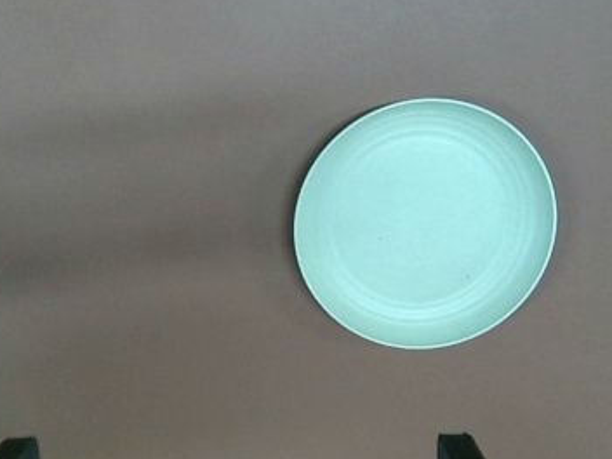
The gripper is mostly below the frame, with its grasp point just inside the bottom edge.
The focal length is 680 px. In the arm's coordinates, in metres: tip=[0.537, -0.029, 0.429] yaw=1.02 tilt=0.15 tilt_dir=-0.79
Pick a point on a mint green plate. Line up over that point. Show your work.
Mint green plate: pixel (425, 209)
Spot straight below the gripper: (283, 143)
Error right in the picture ≈ 0.122 m
Error up in the picture ≈ -0.058 m
Picture right, in the arm's axes = (cos(yaw), sin(yaw)) = (cos(1.02), sin(1.02)) = (0.523, 0.852)
Picture up, in the arm's axes = (-sin(yaw), cos(yaw)) = (-0.852, 0.523)
Move = error right * picture right + error up * picture up = 0.122 * (0.523, 0.852) + (-0.058) * (-0.852, 0.523) = (0.113, 0.074) m
New position = tip + move = (0.537, -0.029) + (0.113, 0.074) = (0.650, 0.045) m
Distance to move = sqrt(0.113^2 + 0.074^2) = 0.135 m
Lined up before moving (within 0.02 m)? 0.135 >= 0.02, so no
